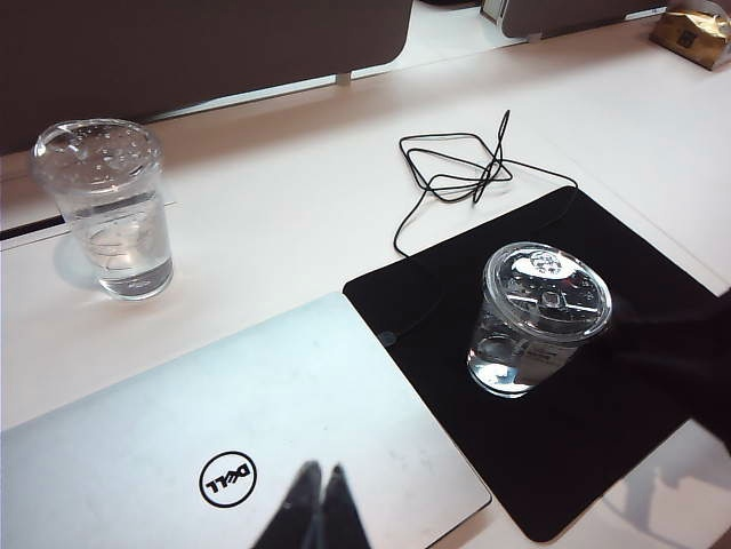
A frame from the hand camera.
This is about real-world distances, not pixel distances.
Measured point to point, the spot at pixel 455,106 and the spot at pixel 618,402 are 49.2 centimeters apart.
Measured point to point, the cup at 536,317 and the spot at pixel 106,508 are 33.0 centimeters apart.
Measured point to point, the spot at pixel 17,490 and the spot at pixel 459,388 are 34.5 centimeters apart.
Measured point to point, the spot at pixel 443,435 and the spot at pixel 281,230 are 28.6 centimeters apart.
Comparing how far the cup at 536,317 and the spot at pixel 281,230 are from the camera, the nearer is the cup at 536,317.
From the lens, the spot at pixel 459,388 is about 46.7 centimeters away.
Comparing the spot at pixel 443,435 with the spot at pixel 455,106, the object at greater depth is the spot at pixel 455,106.
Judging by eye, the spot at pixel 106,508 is 35.9 centimeters from the camera.
